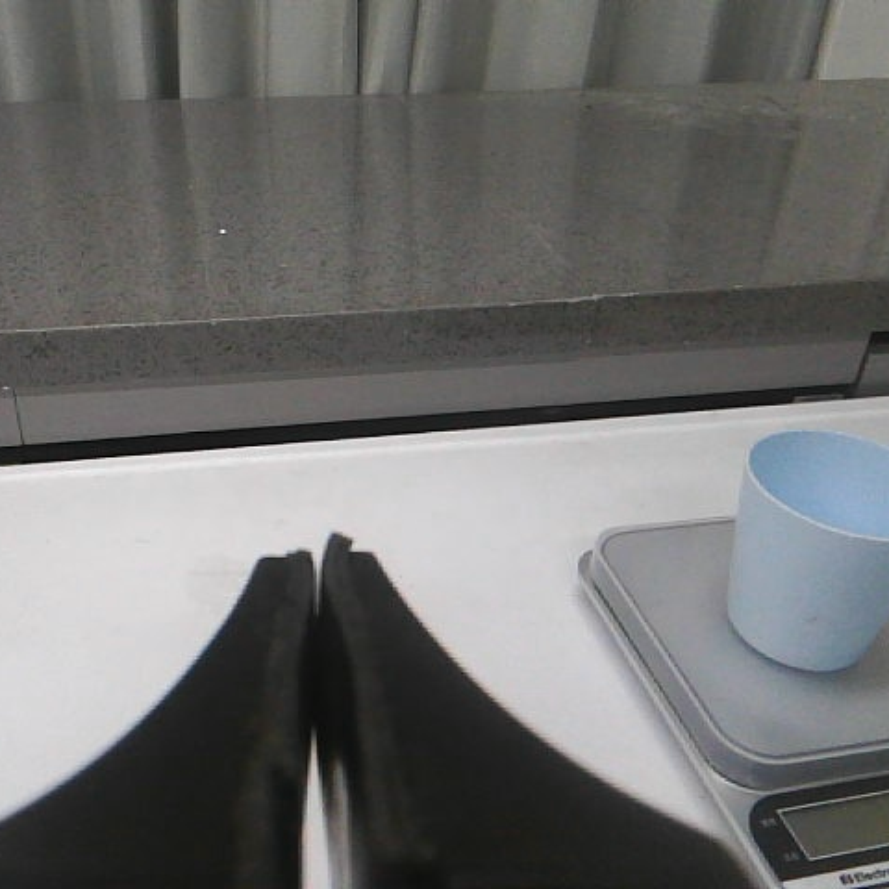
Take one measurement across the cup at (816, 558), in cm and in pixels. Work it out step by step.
Physical size ≈ 10.0 cm
Edge pixels: (816, 432), (816, 669)
Size in the image = 669 - 432 = 237 px
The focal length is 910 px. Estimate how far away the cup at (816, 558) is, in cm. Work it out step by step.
Depth = focal length × physical size / size in the image = 910 × 10.0 / 237 = 38.4 cm
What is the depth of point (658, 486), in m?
0.57
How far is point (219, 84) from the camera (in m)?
1.10
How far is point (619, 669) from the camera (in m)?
0.44
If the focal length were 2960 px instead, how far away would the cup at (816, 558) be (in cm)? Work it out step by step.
Depth = focal length × physical size / size in the image = 2960 × 10.0 / 237 = 124.9 cm
